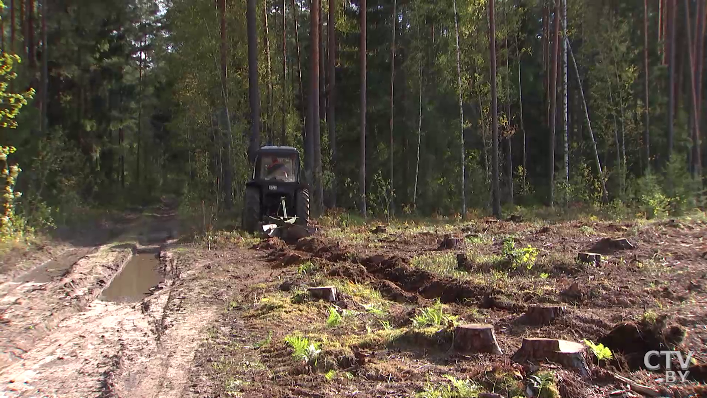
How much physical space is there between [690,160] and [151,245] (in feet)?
90.3

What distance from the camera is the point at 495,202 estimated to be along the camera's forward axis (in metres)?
23.5

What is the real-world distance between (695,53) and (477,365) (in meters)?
30.5

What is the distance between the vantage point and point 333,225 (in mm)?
19812

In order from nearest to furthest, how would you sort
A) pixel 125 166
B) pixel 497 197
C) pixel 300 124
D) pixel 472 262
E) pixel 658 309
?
pixel 658 309
pixel 472 262
pixel 497 197
pixel 300 124
pixel 125 166

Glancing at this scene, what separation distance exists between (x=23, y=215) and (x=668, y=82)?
97.7 feet

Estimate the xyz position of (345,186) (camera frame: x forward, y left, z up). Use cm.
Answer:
(2923, 40, 62)

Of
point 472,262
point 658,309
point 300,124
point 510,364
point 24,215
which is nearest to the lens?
point 510,364

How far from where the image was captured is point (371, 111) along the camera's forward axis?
107ft

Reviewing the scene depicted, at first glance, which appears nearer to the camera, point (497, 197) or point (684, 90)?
point (497, 197)

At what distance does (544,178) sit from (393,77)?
17.6 meters

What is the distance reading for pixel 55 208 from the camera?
23734 mm

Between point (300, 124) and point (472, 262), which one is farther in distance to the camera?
point (300, 124)

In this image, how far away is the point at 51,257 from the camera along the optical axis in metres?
14.2

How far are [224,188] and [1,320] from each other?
19.2 meters

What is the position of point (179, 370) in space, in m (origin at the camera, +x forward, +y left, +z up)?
(5.63, 1.63, -1.60)

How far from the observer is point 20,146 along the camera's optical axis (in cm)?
2464

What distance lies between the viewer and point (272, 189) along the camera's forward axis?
58.4ft

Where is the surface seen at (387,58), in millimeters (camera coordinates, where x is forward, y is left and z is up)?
(30781, -1747, 7222)

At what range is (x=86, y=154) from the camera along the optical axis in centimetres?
3516

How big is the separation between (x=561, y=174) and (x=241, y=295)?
59.5ft

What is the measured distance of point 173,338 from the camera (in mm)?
6793

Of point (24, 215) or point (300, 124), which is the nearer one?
point (24, 215)
